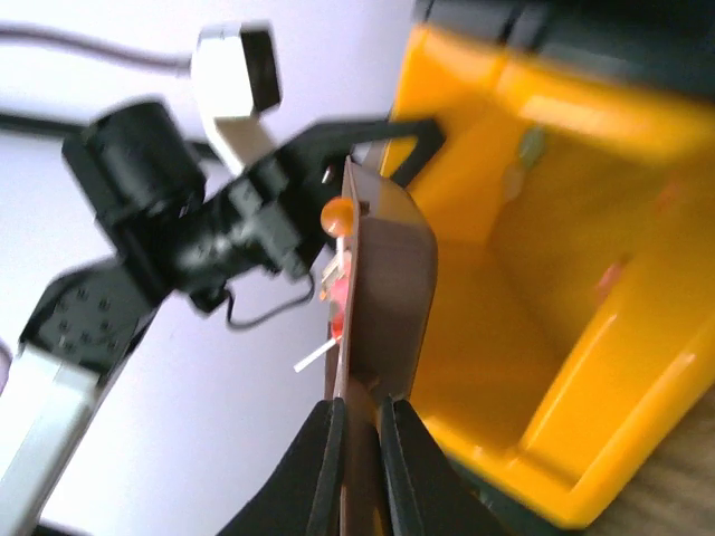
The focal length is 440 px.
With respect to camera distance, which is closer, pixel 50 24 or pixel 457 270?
pixel 457 270

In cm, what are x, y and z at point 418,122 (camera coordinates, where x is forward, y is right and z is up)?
(22.3, 3.2, 7.5)

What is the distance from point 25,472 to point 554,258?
0.354 m

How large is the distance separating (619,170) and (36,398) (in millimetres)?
349

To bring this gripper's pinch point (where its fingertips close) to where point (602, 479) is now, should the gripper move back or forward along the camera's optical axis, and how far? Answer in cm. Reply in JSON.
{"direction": "forward", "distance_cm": 2.4}

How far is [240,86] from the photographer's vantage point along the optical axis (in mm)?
220

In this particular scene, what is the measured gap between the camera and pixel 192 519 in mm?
697

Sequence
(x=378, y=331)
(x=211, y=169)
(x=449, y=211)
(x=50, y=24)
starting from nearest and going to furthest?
(x=378, y=331)
(x=449, y=211)
(x=50, y=24)
(x=211, y=169)

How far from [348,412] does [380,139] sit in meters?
0.168

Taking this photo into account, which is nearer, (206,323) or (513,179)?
(513,179)

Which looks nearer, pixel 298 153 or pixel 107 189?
pixel 298 153

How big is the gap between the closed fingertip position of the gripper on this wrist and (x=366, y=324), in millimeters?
22

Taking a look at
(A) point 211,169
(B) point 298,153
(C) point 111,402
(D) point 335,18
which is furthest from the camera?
(A) point 211,169

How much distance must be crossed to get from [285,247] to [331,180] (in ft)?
0.142

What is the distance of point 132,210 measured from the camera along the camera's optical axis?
0.888 feet

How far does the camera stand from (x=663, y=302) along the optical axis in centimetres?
10.3

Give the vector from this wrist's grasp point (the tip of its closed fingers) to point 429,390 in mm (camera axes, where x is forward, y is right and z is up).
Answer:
(64, 26, -10)

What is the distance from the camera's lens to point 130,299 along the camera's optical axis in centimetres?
26.7

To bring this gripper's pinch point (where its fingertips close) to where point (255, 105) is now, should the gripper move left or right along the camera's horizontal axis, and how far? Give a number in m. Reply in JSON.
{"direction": "left", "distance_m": 0.054}

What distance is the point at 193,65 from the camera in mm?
221

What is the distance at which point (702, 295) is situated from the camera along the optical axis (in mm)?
97

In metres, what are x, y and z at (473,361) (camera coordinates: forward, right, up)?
(0.175, 0.047, -0.038)

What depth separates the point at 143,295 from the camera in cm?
26.8

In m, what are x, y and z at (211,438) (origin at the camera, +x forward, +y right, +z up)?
(0.725, -0.240, -0.285)

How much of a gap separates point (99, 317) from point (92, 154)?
100mm

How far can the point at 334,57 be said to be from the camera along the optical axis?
1.856ft

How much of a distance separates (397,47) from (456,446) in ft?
1.700
